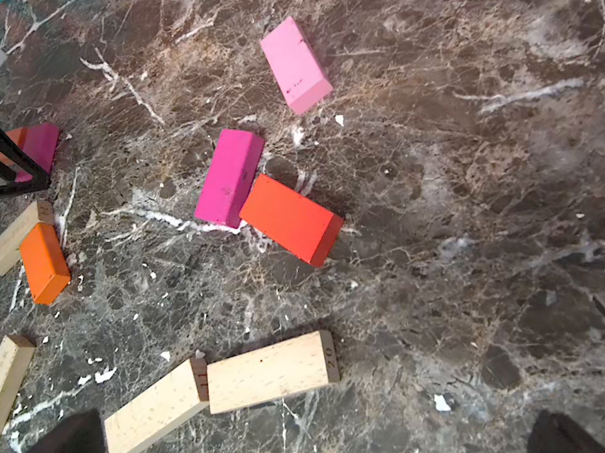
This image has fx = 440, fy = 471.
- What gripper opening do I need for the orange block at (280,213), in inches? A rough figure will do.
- around 1 in
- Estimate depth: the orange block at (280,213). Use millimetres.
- around 259 mm
